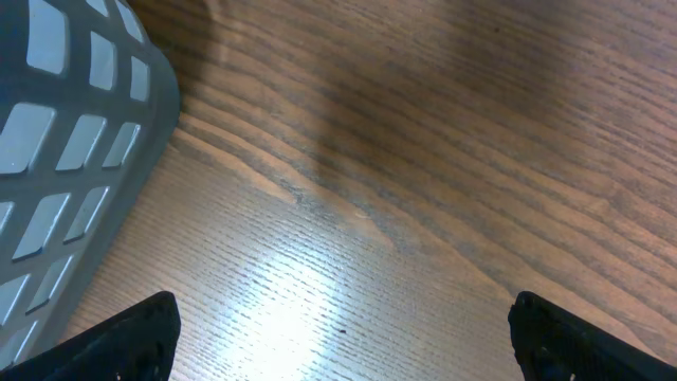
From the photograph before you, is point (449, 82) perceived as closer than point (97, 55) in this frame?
No

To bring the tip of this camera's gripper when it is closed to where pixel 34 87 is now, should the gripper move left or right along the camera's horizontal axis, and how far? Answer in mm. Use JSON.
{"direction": "left", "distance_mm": 83}

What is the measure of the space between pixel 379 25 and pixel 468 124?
71mm

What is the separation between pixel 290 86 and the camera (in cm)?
19.0

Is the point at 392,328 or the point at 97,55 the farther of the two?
the point at 392,328

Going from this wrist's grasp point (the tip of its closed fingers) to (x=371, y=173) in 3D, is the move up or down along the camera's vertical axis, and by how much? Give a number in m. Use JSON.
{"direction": "up", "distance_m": 0.044}

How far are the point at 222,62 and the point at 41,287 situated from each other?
0.137 m

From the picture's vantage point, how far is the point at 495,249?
0.186 meters

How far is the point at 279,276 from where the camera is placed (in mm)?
197

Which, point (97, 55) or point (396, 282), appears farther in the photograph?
point (396, 282)

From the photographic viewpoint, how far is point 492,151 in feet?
0.600

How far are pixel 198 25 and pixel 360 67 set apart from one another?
9.5cm

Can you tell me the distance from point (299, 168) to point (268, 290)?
0.239ft

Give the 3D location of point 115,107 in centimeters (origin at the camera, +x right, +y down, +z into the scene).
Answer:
(-8.4, -3.1, 12.7)

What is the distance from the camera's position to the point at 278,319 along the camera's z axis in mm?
199

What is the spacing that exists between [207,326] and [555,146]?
0.722 feet

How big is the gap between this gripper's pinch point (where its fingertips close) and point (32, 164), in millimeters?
103

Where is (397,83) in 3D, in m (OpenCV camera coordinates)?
(0.030, -0.058, 0.185)

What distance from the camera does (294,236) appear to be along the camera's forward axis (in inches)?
7.68

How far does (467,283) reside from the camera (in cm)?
18.8

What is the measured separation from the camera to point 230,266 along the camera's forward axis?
0.655ft

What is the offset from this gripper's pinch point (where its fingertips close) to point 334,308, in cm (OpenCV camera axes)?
(-0.3, 3.3, 10.0)

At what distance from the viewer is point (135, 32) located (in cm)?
14.2

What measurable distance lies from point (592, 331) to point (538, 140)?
0.135m

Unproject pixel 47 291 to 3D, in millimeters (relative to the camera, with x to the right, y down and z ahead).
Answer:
(-130, 44, 150)
